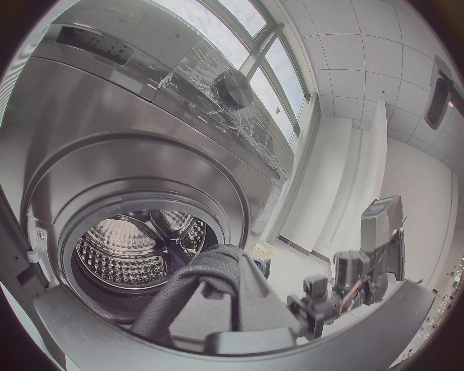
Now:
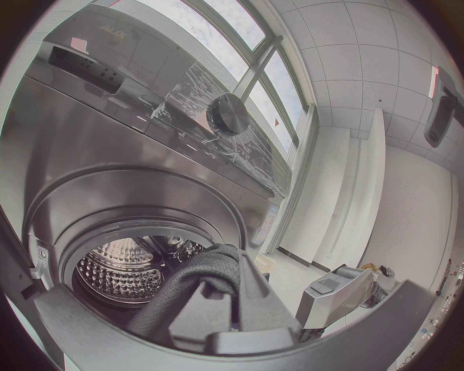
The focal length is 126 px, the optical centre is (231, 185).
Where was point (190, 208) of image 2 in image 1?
[195, 182]
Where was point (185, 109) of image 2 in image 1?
[191, 80]
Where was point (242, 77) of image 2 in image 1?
[242, 64]
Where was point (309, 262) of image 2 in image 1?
[309, 251]
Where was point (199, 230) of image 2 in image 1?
[203, 206]
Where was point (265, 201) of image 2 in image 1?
[268, 181]
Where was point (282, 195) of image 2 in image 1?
[285, 176]
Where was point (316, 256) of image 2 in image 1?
[316, 246]
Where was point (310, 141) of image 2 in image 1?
[311, 130]
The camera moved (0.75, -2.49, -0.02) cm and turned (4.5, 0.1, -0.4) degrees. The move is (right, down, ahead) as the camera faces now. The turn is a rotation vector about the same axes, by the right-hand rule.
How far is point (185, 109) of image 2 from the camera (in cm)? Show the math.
Match in image 1: (191, 80)
Lens distortion: too large to triangulate
Estimated depth ~ 12.1 cm
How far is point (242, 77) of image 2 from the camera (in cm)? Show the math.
Match in image 1: (242, 64)
Lens distortion: too large to triangulate
Estimated depth ~ 101.6 cm
